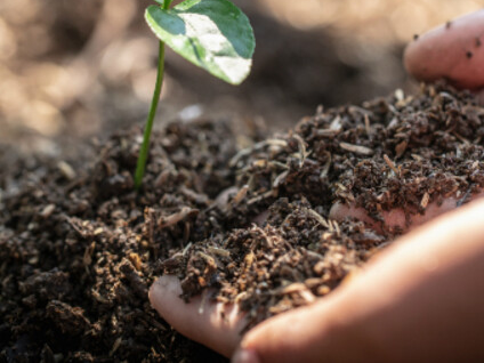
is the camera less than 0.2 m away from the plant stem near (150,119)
No.
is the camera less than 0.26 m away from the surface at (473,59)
No.
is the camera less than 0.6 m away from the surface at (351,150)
Yes.
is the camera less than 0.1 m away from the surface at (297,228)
No.
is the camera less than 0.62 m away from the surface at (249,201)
Yes.
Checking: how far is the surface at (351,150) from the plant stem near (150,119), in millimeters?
~71 mm.
